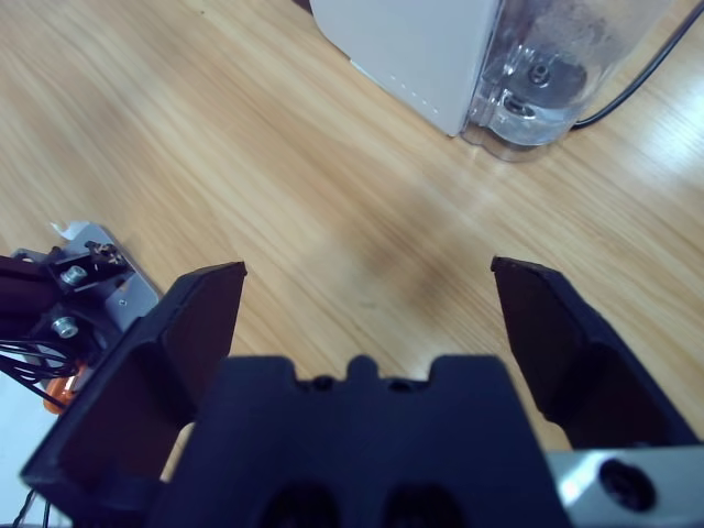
1. Compute the norm of the vector from the point at 172,249 to the point at 530,102.
1. 53.4 centimetres
2. 96.0 centimetres
3. 16.5 centimetres
4. 29.7 centimetres
4.
2. In the actual world, the point at 43,163 is how far from the point at 142,191?
1. 12.5 centimetres
2. 25.9 centimetres
3. 2.9 centimetres
4. 6.0 centimetres
1.
3. Given 60 centimetres, is the point at 173,67 nearer the camera than that?
1. No
2. Yes
2.
4. Say the depth of the point at 43,163.
1. 15.1 centimetres
2. 31.8 centimetres
2.
5. How far is it from the point at 173,67 over to the point at 416,211?
1. 111.0 centimetres
2. 28.5 centimetres
3. 70.5 centimetres
4. 44.8 centimetres
2.
6. Which is farther from the spot the photo was taken from, the point at 142,191 or the point at 17,369?
1. the point at 142,191
2. the point at 17,369
1.
7. In this picture, how far from the camera is the point at 172,249?
1. 28.6 centimetres
2. 48.0 centimetres
3. 17.0 centimetres
4. 80.5 centimetres
1.
8. Hey, which is nearer the camera, the point at 416,211 or the point at 530,102?
1. the point at 530,102
2. the point at 416,211
1.
